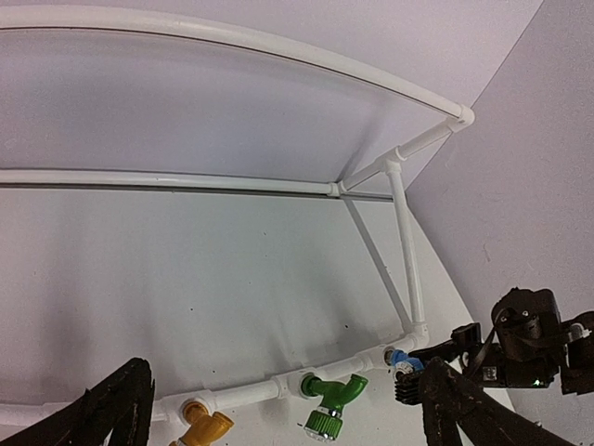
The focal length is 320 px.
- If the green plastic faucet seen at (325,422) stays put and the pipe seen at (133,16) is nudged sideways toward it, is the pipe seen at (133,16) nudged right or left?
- Right
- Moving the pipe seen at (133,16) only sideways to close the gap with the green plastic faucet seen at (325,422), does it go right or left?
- Right
